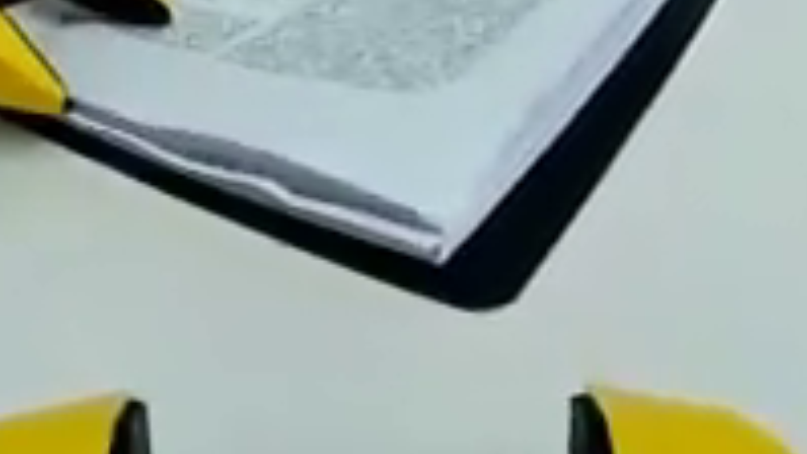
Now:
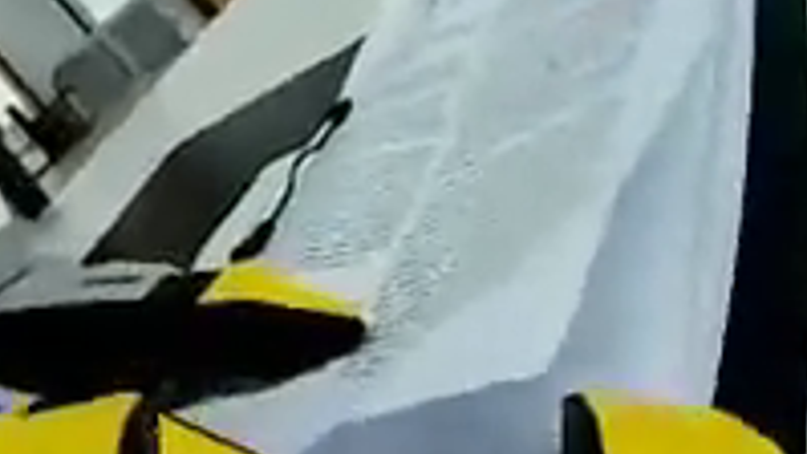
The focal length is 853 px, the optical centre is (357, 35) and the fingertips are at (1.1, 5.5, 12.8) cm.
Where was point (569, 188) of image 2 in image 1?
[459, 39]
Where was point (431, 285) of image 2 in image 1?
[321, 41]
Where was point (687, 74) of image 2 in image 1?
[589, 15]
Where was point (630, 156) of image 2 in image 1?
[518, 40]
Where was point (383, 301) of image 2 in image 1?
[273, 32]
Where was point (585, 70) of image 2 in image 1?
out of view
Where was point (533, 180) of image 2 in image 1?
[435, 17]
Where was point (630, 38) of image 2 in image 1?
out of view
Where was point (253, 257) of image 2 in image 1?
out of view
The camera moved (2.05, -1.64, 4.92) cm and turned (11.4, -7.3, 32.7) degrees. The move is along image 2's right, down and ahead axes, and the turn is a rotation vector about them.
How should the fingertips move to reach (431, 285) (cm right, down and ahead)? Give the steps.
In image 1: (321, 41)
Lens distortion: too large to triangulate
Depth ~ 21.2 cm
Right of the camera ~ 1.9 cm
Down from the camera ~ 6.4 cm
Offset = (right, down, depth) - fingertips = (1.9, 6.4, 21.2) - (1.1, 5.5, 12.8) = (0.8, 0.9, 8.4) cm
Between the fingers? no
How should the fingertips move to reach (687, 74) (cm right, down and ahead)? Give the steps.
In image 1: (589, 15)
Lens distortion: too large to triangulate
Depth ~ 20.7 cm
Right of the camera ~ 8.5 cm
Down from the camera ~ 1.0 cm
Offset = (right, down, depth) - fingertips = (8.5, 1.0, 20.7) - (1.1, 5.5, 12.8) = (7.4, -4.5, 7.9) cm
Between the fingers? no
